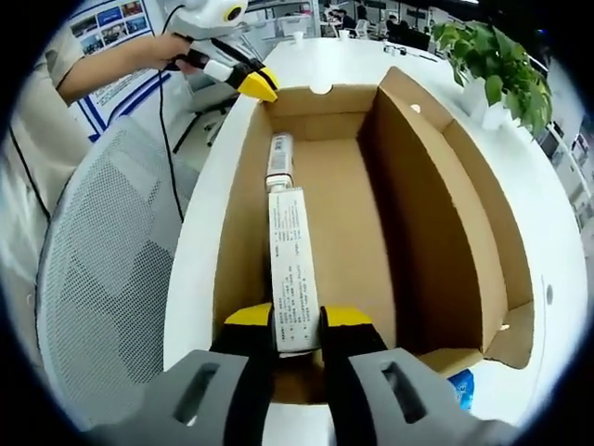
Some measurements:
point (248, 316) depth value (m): 0.092
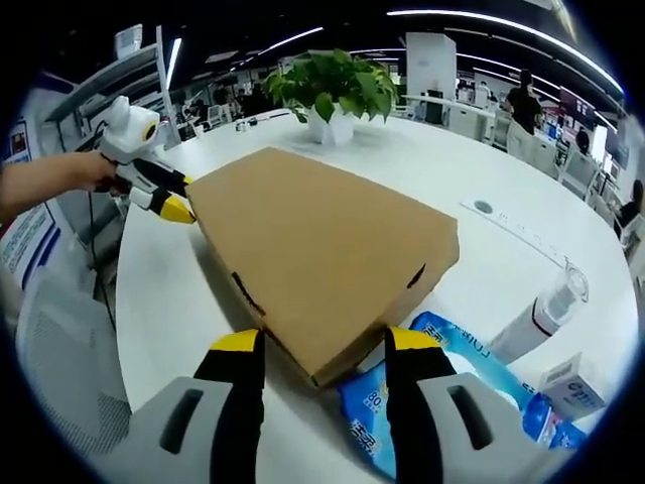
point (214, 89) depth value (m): 4.408
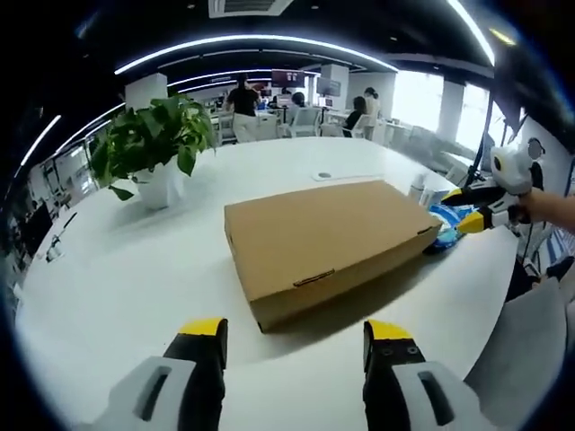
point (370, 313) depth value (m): 0.228
